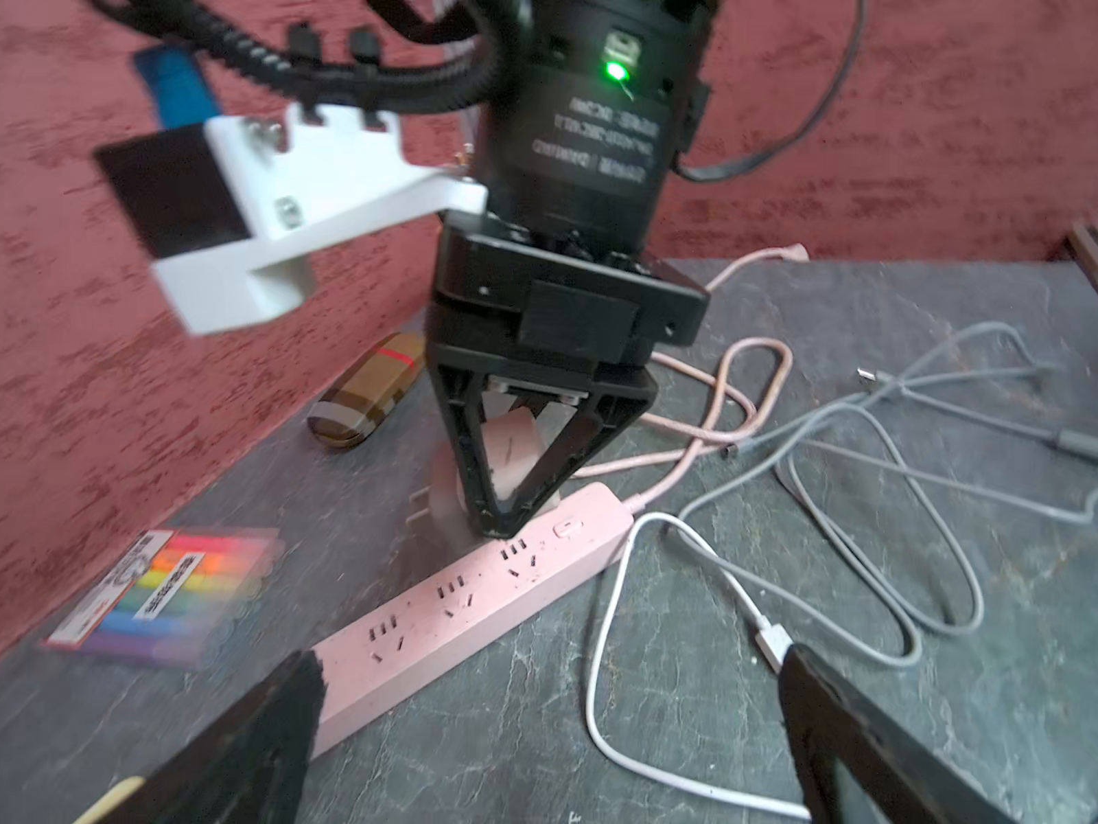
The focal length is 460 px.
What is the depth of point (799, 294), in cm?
50.3
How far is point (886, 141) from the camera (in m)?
0.520
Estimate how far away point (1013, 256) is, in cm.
52.8
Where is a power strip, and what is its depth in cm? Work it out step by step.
Position in the image: (440, 622)
Endpoints: (433, 575), (480, 648)
Span in the image = sqrt((480 - 433)^2 + (648 - 575)^2) = 87 px
Actual span: about 4.9 cm
Depth = focal length * actual span / span in the image = 460 * 4.9 / 87 = 25.9 cm
